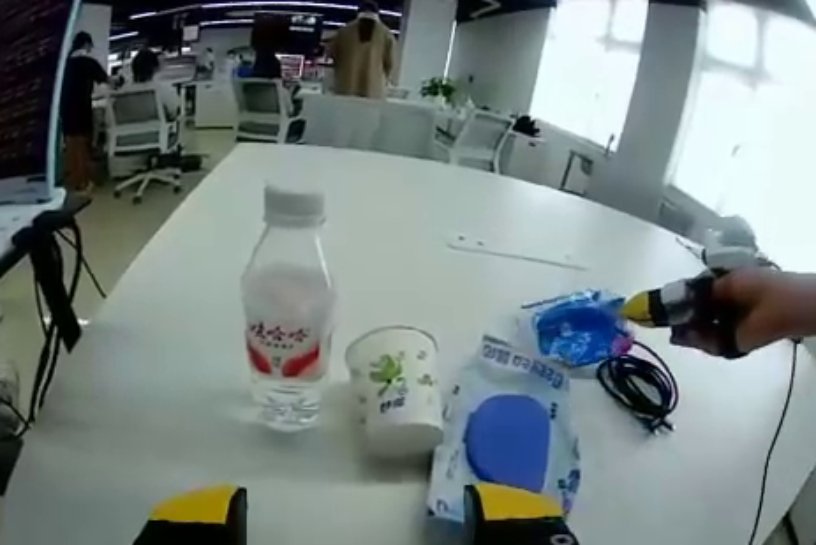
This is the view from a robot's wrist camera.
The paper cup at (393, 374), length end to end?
9.3 cm.
